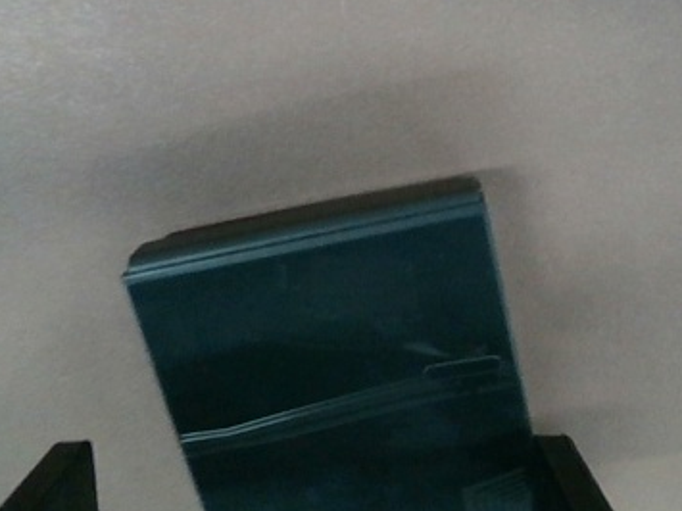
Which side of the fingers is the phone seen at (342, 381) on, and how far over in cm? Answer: 0.7 cm right to line up with the phone seen at (342, 381).
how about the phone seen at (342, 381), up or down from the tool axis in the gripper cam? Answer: Up, in its own frame.
